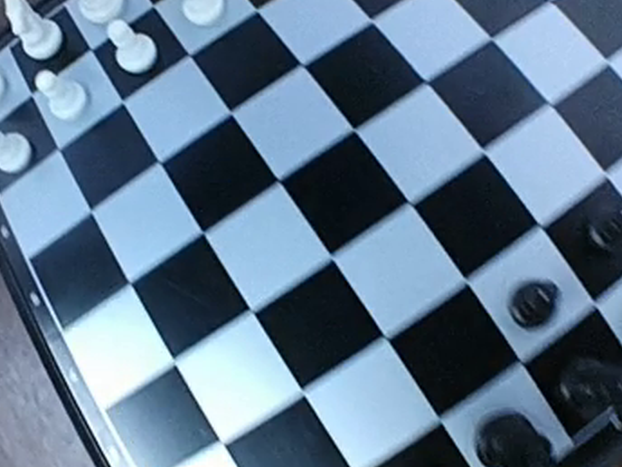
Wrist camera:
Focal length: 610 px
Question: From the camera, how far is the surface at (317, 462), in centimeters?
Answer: 18.6 centimeters

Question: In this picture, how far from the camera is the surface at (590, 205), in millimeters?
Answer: 194 millimeters

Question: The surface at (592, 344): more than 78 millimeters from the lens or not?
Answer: yes

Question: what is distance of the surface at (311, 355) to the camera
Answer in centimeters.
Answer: 19.5 centimeters

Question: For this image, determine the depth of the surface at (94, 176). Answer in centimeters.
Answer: 22.0 centimeters

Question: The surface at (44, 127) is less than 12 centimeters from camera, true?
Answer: no

